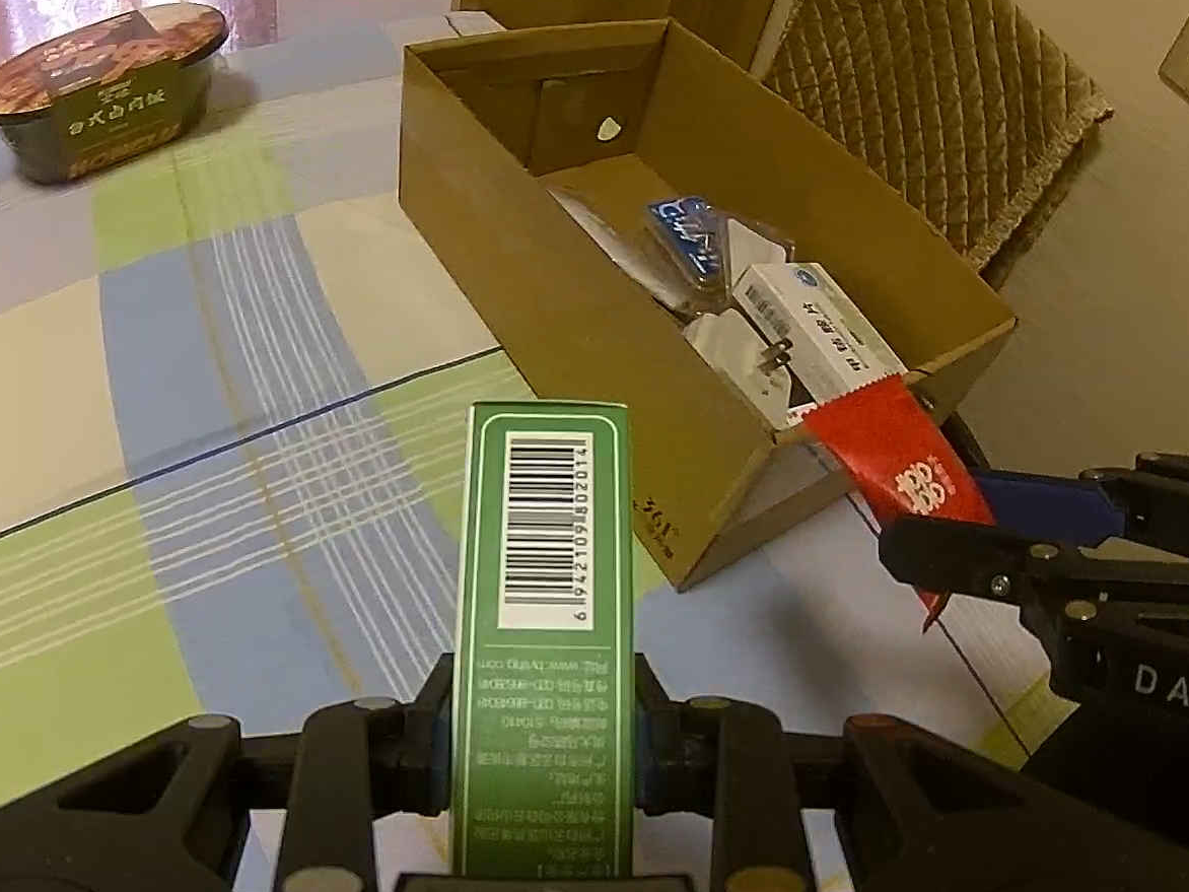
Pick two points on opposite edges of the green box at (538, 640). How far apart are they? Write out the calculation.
Physical span ≈ 2.7 cm
Opposite edges: (458, 640), (631, 640)
Span in pixels = 631 − 458 = 173 px
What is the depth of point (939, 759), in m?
0.081
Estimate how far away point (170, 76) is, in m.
0.448
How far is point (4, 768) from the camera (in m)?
0.268
